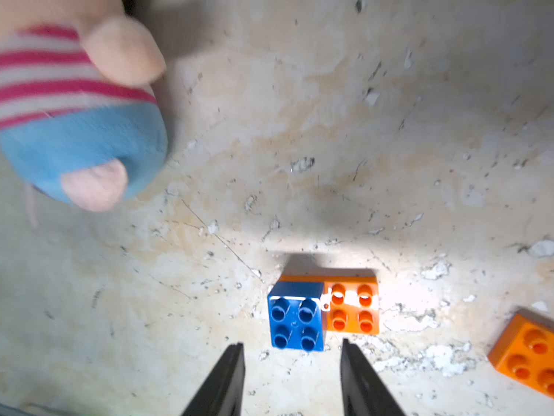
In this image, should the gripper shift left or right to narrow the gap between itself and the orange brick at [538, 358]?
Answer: right
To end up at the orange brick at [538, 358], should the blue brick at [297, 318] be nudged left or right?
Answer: right
